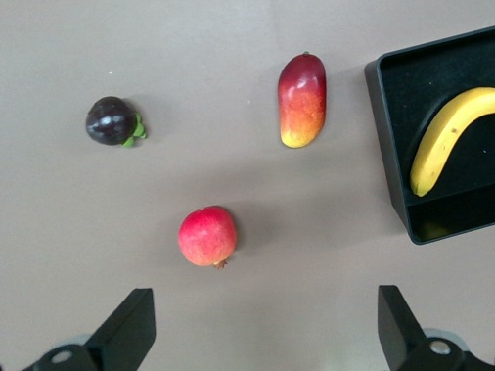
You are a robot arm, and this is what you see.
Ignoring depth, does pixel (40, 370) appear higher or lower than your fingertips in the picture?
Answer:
lower
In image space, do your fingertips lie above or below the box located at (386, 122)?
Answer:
below
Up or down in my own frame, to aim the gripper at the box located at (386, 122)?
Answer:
up
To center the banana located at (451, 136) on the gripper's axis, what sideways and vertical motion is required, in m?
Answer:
right: 0.221m, up: 0.053m
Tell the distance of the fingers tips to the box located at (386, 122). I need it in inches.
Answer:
about 13.2in
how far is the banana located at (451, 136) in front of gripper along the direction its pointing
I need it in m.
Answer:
about 0.345m
